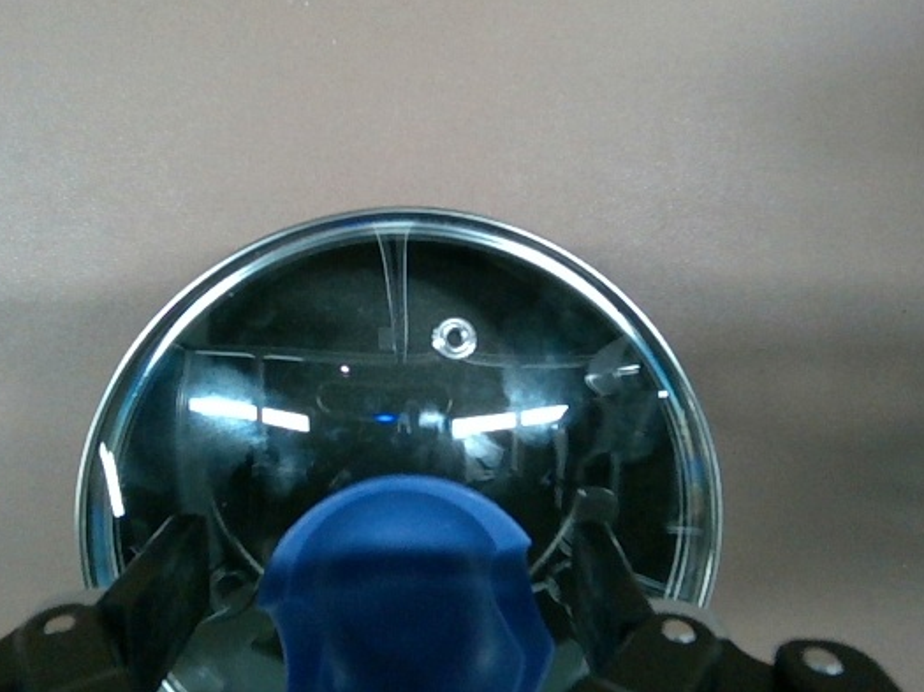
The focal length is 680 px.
Question: Which is the shorter reach from the fingertips, the lid at (x=370, y=344) or the blue knob?
Answer: blue knob

